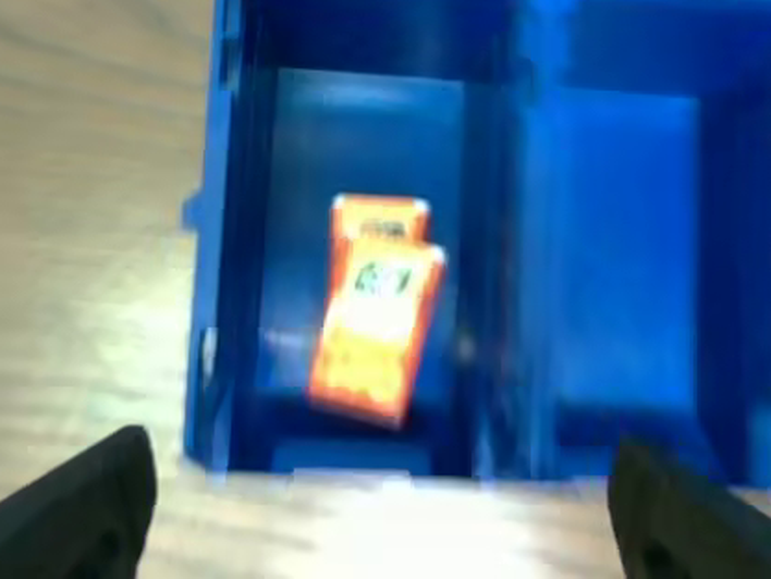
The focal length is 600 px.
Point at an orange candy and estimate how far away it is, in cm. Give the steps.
Location: (389, 271)
Edges: (352, 412), (396, 241)
Span in the image = √((396 - 352)² + (412 - 241)²) = 177 px
Actual span ≈ 6.2 cm
Distance from the camera = focal length · actual span / span in the image = 600 · 6.2 / 177 = 21.0 cm
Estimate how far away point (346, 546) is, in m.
0.241
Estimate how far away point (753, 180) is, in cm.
22.7
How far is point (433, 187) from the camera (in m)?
0.260
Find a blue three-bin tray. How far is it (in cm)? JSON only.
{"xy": [681, 143], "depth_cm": 27.1}
